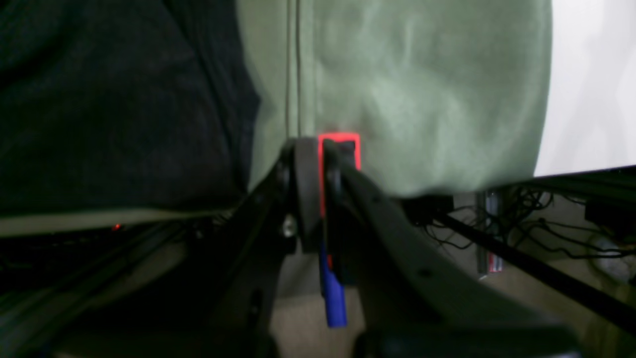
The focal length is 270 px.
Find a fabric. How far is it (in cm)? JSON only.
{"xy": [418, 73], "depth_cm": 18.9}
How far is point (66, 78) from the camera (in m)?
0.16
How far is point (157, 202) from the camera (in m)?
0.17
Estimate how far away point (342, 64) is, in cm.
18.3
